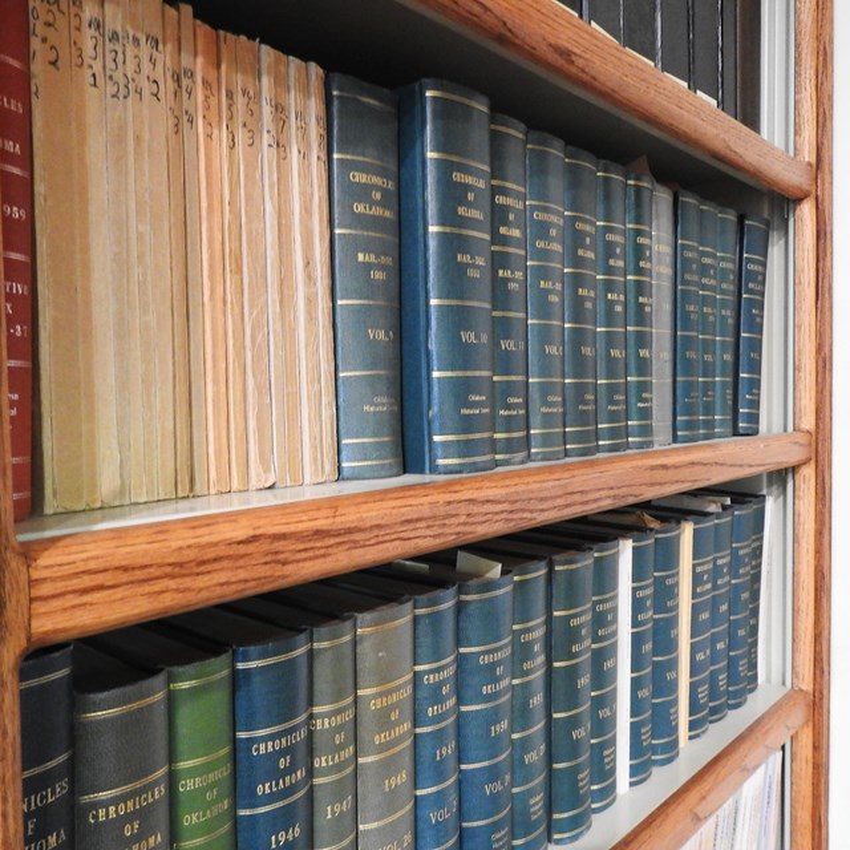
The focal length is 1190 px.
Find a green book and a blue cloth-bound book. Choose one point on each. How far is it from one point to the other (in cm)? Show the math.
Green book: pixel (190, 732), depth: about 66.0 cm
Blue cloth-bound book: pixel (365, 272), depth: about 75.6 cm
Gap across the image: about 28.3 cm
Depth gap = 75.6 - 66.0 = 9.6 cm
Straight-line distance = sqrt(gap across the image^2 + depth gap^2) = sqrt(28.3^2 + 9.6^2) = 29.9 cm
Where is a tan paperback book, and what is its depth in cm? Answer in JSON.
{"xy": [211, 255], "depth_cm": 68.8}
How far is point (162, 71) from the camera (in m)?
0.67
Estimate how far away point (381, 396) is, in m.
0.77
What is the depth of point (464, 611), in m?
0.82
